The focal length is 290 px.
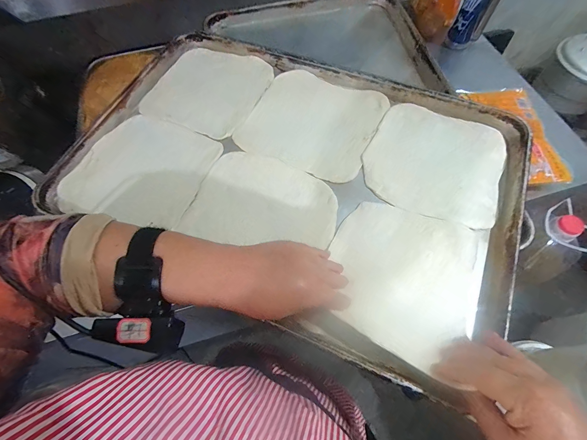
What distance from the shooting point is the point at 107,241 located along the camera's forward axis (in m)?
0.244

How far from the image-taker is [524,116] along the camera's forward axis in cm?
68.3

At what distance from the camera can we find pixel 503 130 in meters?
0.424

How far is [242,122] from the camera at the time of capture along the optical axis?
1.493 feet

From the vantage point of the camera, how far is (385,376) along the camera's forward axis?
0.922ft

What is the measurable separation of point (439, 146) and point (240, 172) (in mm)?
293

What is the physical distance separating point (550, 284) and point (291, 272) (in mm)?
1511

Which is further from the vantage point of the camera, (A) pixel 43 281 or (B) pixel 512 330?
(B) pixel 512 330

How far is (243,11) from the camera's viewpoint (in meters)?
0.605

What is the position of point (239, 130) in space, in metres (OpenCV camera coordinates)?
(-0.085, -0.142, 0.449)

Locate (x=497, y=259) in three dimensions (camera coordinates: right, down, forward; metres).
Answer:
(0.245, 0.048, 0.342)

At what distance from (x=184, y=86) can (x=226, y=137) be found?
0.490 feet

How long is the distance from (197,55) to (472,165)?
1.670ft

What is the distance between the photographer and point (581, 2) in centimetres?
123.5

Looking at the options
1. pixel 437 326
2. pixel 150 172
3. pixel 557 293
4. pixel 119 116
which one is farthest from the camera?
pixel 557 293

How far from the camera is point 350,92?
0.476 m

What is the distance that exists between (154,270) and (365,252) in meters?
0.239

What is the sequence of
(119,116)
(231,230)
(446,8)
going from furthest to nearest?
(446,8) > (119,116) > (231,230)

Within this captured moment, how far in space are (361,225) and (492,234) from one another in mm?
167

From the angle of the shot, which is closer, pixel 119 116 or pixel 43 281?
pixel 43 281

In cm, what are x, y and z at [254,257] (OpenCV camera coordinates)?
(-3.6, 3.4, 26.4)

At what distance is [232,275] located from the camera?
9.78 inches

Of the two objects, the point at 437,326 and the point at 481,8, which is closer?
the point at 437,326
